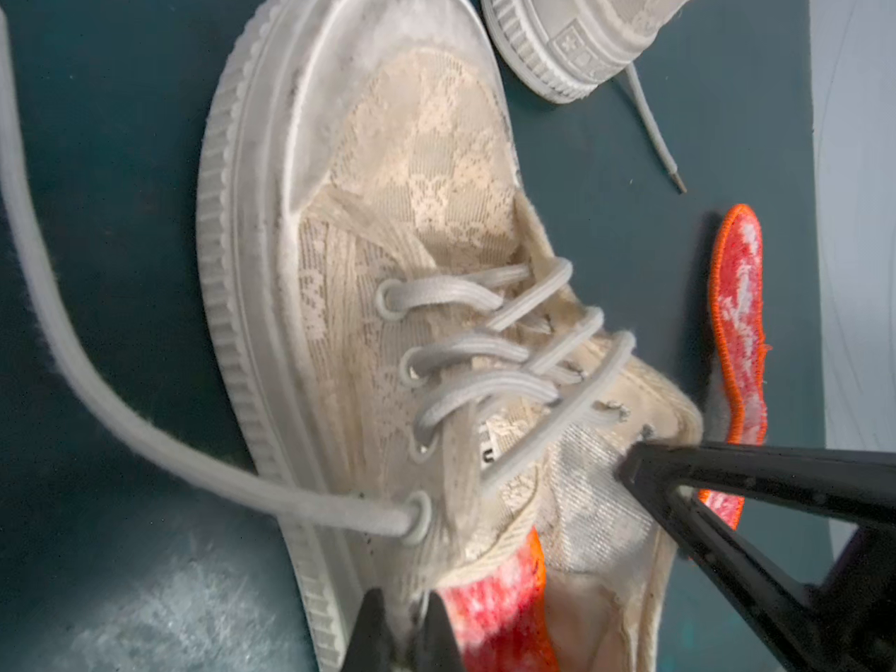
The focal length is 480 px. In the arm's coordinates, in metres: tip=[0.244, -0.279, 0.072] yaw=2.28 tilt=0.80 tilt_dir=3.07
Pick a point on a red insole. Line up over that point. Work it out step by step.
Red insole: pixel (505, 663)
Going straight down, the gripper lands at: (324, 574)
Error right in the picture ≈ 0.048 m
Error up in the picture ≈ -0.028 m
Picture right, in the arm's axes = (cos(yaw), sin(yaw)) = (cos(2.28), sin(2.28)) = (-0.651, 0.759)
Picture up, in the arm's axes = (-sin(yaw), cos(yaw)) = (-0.759, -0.651)
Move = error right × picture right + error up × picture up = 0.048 × (-0.651, 0.759) + (-0.028) × (-0.759, -0.651) = (-0.010, 0.055) m
New position = tip + move = (0.244, -0.279) + (-0.010, 0.055) = (0.234, -0.224) m
Length of the move = √((-0.010)² + 0.055²) = 0.056 m
Lined up already (within 0.02 m)? 0.056 ≥ 0.02, so no
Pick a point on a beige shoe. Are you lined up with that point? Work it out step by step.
Beige shoe: pixel (417, 163)
Going straight down, the gripper lands at: (324, 574)
Error right in the picture ≈ 0.021 m
Error up in the picture ≈ 0.103 m
Picture right, in the arm's axes = (cos(yaw), sin(yaw)) = (cos(2.28), sin(2.28)) = (-0.651, 0.759)
Picture up, in the arm's axes = (-sin(yaw), cos(yaw)) = (-0.759, -0.651)
Move = error right × picture right + error up × picture up = 0.021 × (-0.651, 0.759) + 0.103 × (-0.759, -0.651) = (-0.092, -0.051) m
New position = tip + move = (0.244, -0.279) + (-0.092, -0.051) = (0.152, -0.330) m
Length of the move = √((-0.092)² + (-0.051)²) = 0.105 m
Lined up (within 0.02 m)? 0.105 ≥ 0.02, so no
